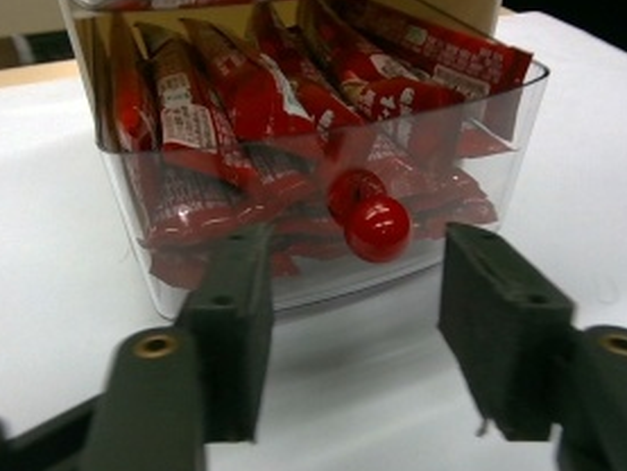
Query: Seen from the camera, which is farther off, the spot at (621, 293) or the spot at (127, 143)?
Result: The spot at (621, 293).
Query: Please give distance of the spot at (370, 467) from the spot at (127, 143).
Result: 4.2 inches.
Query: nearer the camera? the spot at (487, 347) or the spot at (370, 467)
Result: The spot at (487, 347).
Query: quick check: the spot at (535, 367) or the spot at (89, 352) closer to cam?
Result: The spot at (535, 367).
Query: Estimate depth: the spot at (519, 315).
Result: 2.7 inches.
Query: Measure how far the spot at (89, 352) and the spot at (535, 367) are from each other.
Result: 5.7 inches.
